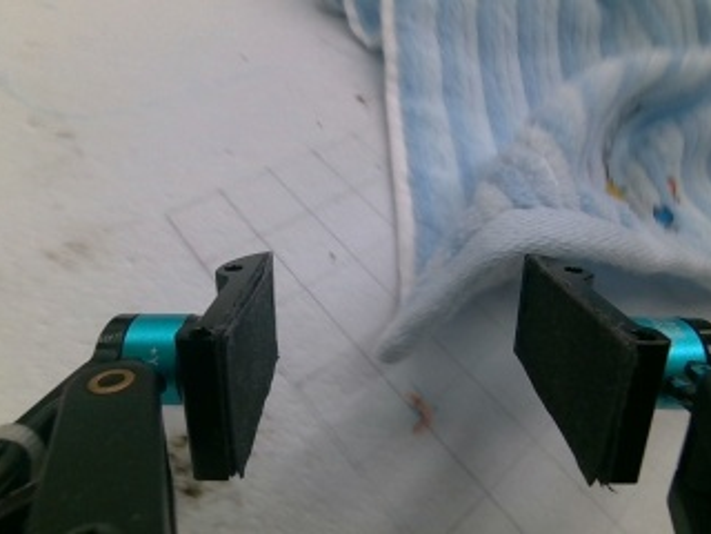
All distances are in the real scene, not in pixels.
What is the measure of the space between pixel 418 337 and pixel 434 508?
0.147 feet

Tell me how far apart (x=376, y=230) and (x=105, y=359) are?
102 mm

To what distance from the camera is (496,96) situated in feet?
0.698

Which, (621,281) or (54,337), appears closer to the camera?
(54,337)

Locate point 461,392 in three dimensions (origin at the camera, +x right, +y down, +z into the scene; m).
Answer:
(0.028, 0.034, 0.130)

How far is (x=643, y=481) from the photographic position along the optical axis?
12.2 centimetres

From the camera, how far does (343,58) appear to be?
228 mm

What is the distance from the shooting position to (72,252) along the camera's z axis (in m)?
0.140

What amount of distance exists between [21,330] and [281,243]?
74 mm

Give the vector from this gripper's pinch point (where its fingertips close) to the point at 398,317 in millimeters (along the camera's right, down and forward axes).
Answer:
(4, 7, 27)

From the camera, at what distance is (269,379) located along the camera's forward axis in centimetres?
11.1

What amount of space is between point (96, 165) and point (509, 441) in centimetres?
15.5

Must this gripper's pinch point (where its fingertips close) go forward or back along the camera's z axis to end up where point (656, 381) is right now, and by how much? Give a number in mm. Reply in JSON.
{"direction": "back", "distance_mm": 44}

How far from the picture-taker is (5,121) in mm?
171

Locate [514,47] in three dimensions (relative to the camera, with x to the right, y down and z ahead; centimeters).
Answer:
(7.2, -9.9, 21.8)

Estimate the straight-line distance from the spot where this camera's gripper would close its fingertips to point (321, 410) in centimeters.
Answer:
3.4

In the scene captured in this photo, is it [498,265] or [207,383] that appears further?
[498,265]

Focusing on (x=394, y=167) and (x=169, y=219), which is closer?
(x=169, y=219)

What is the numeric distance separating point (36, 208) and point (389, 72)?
149 millimetres

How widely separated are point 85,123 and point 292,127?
76 mm

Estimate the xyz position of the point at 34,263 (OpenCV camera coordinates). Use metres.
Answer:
(-0.092, -0.001, 0.136)

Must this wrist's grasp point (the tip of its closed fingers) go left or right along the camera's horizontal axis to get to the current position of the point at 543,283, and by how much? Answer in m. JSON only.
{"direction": "right", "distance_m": 0.029}

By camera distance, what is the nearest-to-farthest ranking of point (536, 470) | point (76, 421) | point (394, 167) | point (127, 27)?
point (76, 421) < point (536, 470) < point (394, 167) < point (127, 27)

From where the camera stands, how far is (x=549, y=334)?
3.65 inches

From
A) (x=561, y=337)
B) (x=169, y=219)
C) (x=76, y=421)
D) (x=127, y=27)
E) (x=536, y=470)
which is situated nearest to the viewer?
(x=76, y=421)

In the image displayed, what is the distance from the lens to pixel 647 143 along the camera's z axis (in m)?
0.192

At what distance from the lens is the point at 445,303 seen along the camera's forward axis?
0.137 meters
